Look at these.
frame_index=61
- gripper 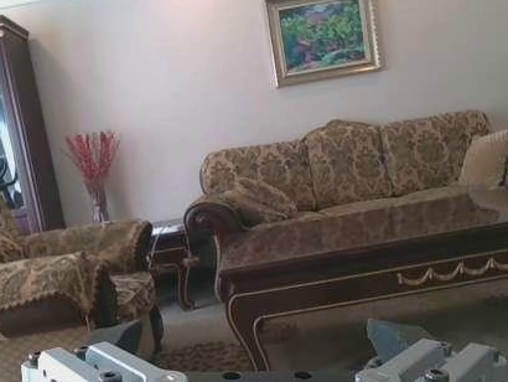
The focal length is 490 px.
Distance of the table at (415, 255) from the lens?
1.70 m, roughly.

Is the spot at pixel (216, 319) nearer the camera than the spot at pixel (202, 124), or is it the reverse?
The closer one is the spot at pixel (216, 319).

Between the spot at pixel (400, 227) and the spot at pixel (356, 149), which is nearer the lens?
The spot at pixel (400, 227) is closer to the camera.

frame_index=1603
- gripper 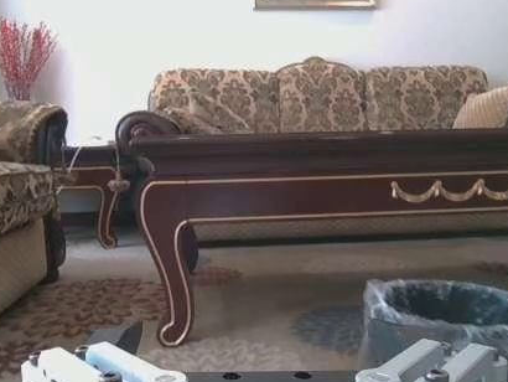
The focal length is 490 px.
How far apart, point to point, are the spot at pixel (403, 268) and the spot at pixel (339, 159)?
Roughly 0.90 m.

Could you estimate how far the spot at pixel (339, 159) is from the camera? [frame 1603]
I'd estimate 1.17 m.

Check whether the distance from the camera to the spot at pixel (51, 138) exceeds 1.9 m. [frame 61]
Yes

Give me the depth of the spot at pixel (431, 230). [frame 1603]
I'd say 2.43 m.

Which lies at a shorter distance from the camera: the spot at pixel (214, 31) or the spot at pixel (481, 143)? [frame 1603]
Should be the spot at pixel (481, 143).

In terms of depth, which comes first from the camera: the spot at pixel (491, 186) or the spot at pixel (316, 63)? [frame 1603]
Looks like the spot at pixel (491, 186).

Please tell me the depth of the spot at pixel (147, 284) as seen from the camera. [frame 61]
About 2.00 m.

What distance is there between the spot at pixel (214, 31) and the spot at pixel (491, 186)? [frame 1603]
Estimated: 2.30 m.

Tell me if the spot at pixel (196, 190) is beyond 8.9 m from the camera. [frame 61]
No

